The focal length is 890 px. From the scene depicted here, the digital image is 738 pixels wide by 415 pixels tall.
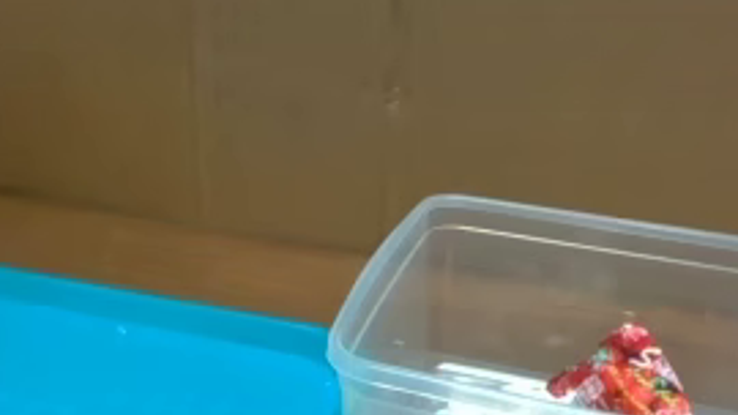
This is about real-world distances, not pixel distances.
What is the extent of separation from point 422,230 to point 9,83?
42.6 centimetres

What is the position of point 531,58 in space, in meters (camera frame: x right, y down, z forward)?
(0.103, -0.094, 0.577)

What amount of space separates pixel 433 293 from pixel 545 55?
0.197 m

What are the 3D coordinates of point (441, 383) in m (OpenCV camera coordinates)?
(0.025, 0.060, 0.301)

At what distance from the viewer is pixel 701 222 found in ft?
1.910

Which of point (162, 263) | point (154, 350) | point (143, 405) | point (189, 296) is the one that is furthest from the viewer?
point (162, 263)

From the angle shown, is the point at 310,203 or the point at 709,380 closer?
the point at 709,380

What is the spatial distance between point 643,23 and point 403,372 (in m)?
0.334

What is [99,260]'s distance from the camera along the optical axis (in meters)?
0.620

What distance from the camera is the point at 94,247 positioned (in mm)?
640

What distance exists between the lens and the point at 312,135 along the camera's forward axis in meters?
0.639

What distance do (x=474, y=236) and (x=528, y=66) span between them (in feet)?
0.550

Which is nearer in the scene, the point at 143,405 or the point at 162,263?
the point at 143,405

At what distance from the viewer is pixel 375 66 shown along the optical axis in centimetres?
61.0

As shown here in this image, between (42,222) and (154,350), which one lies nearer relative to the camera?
(154,350)

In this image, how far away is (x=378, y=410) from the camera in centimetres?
31.4

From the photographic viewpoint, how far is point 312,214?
66.1 cm

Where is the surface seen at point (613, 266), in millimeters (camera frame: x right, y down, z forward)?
(123, 30, 451)

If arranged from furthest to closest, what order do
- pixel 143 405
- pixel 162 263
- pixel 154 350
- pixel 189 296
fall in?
pixel 162 263 > pixel 189 296 > pixel 154 350 > pixel 143 405

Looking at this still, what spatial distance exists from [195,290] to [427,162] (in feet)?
0.597

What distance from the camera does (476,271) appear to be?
0.465m

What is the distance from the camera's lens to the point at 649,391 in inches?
16.02

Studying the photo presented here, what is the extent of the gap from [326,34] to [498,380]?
0.885 feet
